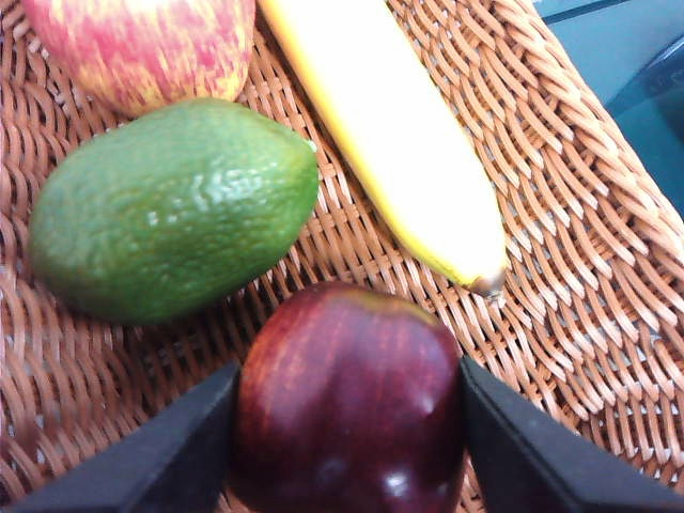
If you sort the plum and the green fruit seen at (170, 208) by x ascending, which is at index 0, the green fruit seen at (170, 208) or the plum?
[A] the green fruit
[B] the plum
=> A
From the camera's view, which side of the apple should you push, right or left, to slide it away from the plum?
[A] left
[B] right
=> B
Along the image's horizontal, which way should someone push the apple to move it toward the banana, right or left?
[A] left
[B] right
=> B
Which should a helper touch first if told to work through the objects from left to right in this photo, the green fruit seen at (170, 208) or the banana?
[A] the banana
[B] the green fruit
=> B
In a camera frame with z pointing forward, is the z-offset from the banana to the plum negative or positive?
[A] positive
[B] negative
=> B
